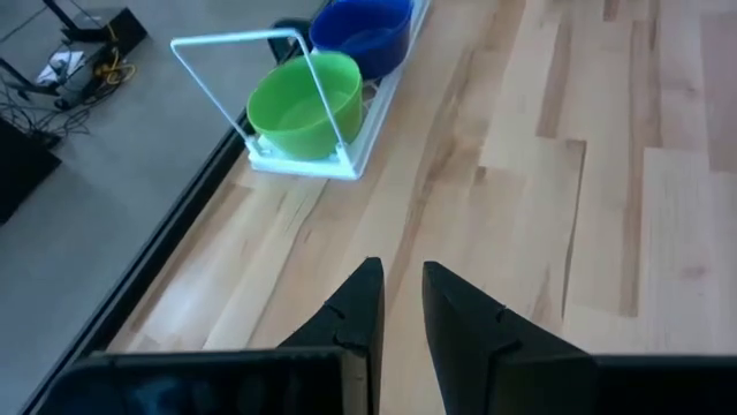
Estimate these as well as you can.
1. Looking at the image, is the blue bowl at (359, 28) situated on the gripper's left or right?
left
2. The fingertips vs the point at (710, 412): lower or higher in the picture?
higher
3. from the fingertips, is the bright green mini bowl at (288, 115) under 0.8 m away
yes
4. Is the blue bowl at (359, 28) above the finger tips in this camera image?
yes
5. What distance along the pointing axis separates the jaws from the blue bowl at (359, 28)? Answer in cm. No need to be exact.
about 43 cm
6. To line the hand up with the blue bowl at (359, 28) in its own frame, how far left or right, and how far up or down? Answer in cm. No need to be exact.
left: 3 cm, up: 11 cm
